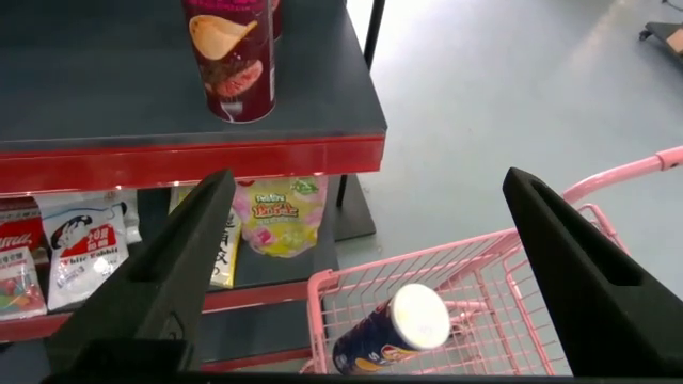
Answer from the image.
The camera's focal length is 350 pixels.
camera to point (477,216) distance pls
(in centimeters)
140.1
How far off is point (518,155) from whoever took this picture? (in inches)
62.9
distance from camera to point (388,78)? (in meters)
1.796
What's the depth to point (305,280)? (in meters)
0.673
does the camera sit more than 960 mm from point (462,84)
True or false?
true
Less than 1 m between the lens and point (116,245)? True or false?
true
